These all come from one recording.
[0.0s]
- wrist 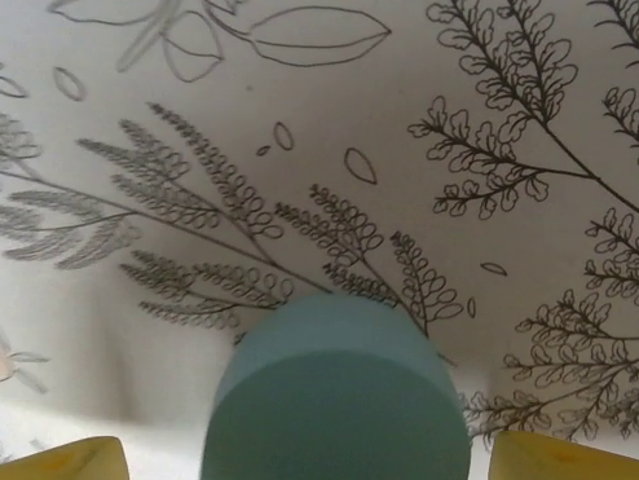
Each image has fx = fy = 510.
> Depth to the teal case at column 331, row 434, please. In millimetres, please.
about 70 millimeters
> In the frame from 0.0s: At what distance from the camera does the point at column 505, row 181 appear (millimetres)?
about 83 millimeters
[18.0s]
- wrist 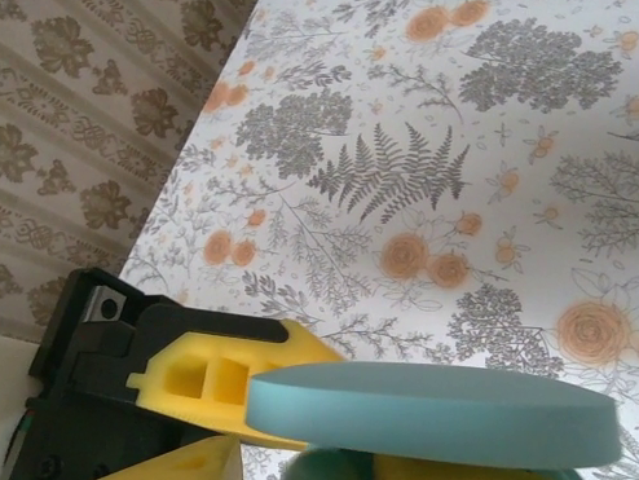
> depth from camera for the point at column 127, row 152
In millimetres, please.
about 672 millimeters
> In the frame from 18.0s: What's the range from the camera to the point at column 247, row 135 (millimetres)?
about 585 millimeters
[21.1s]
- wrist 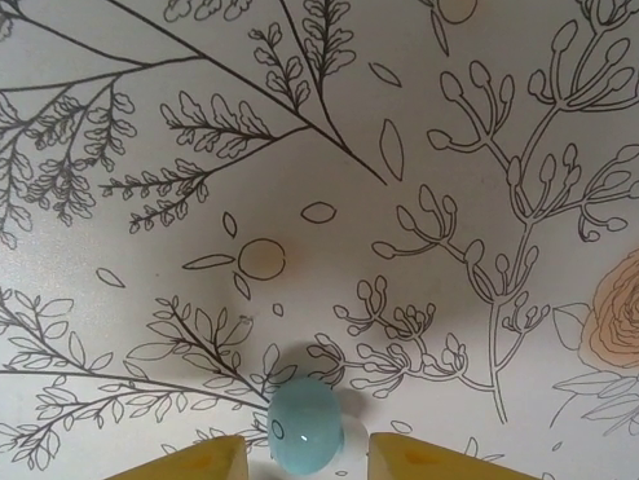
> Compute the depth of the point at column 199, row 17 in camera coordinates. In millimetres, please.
about 76 millimeters
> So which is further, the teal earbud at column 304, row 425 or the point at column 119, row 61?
the teal earbud at column 304, row 425
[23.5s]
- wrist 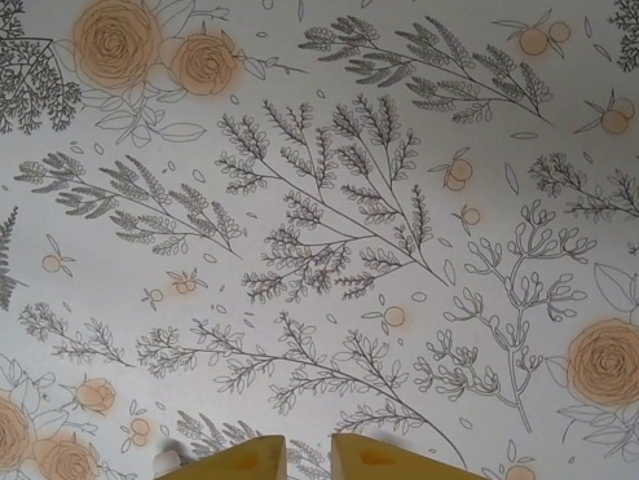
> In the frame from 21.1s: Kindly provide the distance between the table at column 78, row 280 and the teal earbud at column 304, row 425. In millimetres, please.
about 52 millimeters
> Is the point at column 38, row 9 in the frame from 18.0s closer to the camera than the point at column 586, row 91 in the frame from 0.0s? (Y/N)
N
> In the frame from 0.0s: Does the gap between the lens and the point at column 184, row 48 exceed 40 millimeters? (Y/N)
Y
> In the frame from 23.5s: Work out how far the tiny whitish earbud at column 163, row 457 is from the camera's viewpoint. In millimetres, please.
about 228 millimeters
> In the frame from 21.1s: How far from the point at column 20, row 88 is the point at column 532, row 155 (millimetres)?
about 89 millimeters
